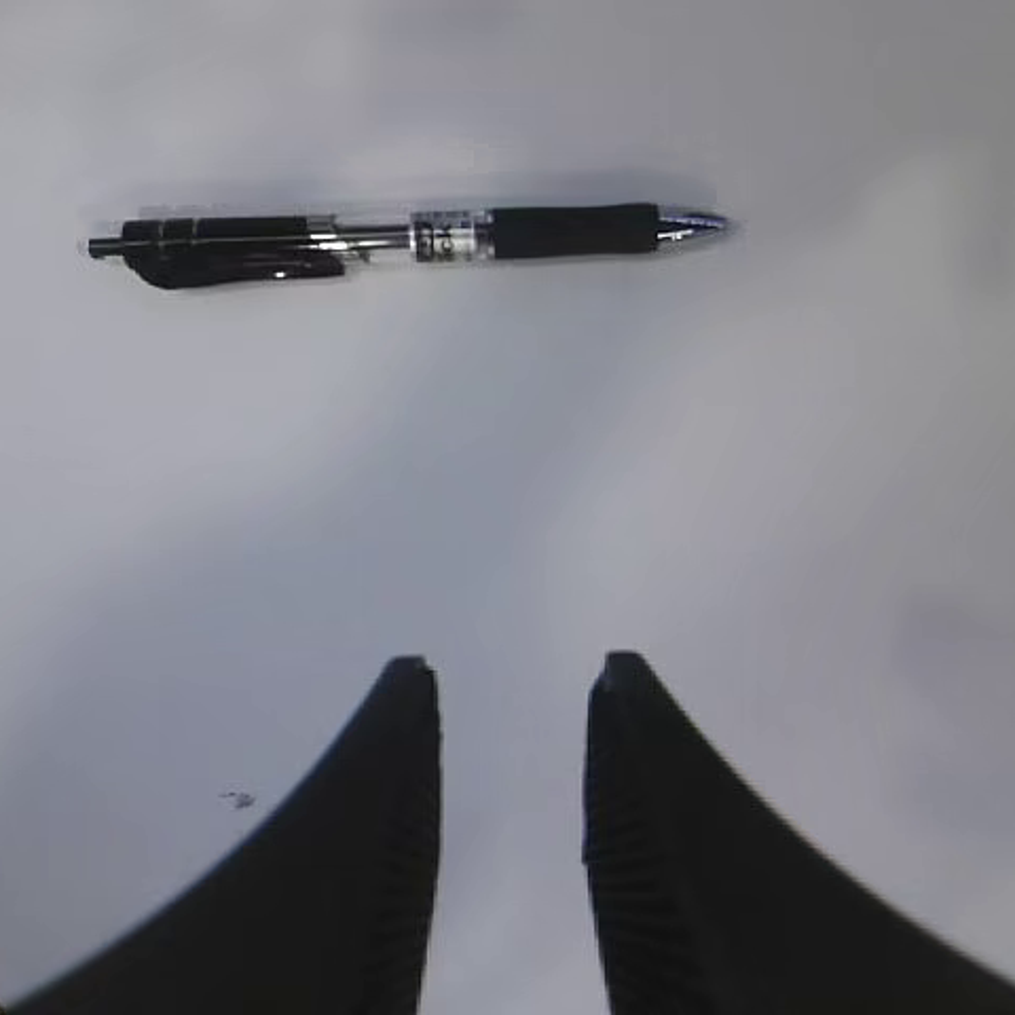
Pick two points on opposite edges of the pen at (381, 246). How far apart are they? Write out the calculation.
Actual size ≈ 14.5 cm
Opposite edges: (92, 256), (715, 236)
Size in pixels = √((715 − 92)² + (256 − 236)²) = 623 px
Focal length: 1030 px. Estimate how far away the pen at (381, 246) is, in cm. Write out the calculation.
Depth = focal length × actual size ÷ size in pixels = 1030 × 14.5 ÷ 623 = 24.0 cm
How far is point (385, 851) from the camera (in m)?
0.078
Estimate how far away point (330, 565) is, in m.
0.264
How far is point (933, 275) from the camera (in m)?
0.248
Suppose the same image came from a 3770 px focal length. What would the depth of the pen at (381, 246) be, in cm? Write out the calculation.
Depth = focal length × actual size ÷ size in pixels = 3770 × 14.5 ÷ 623 = 87.7 cm
